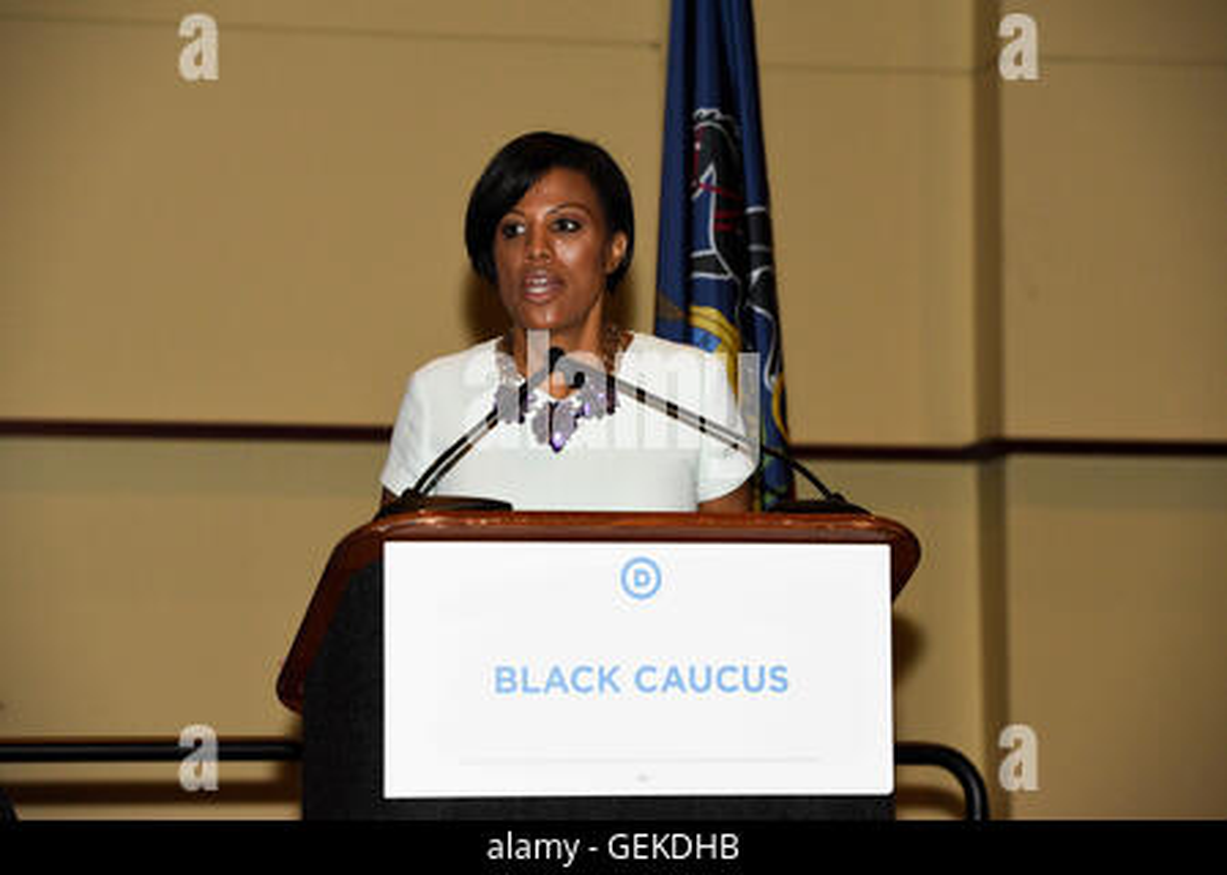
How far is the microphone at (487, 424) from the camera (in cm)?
586.3
